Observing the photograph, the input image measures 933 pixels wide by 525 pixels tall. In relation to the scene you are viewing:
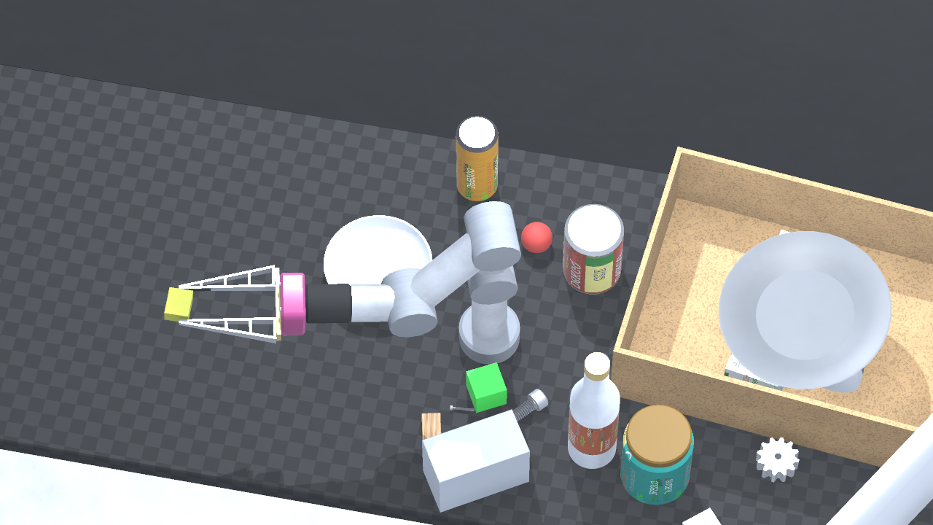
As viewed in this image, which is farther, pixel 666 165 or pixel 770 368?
pixel 666 165

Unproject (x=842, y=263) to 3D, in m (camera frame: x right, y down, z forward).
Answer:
(0.466, 0.001, 4.276)

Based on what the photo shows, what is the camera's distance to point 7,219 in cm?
442.4

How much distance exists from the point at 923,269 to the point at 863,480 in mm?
306

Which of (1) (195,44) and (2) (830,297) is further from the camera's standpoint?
(1) (195,44)

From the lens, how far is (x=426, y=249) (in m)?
4.37

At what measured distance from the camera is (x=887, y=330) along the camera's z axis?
4.22 metres

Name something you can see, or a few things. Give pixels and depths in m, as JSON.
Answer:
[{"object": "block", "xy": [486, 387], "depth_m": 4.263}, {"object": "ball", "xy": [536, 237], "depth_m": 4.365}]

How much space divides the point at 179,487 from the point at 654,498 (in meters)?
1.13

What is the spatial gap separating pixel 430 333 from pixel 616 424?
0.982ft

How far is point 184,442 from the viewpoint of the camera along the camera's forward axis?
4273 millimetres

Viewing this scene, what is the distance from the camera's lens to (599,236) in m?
4.28

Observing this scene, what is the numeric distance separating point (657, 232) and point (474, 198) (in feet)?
0.87

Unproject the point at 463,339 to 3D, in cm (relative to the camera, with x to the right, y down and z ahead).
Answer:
(-0.4, 9.6, 430.4)

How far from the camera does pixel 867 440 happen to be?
13.786 feet

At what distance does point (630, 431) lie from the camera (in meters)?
4.15

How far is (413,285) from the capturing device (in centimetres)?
411.7
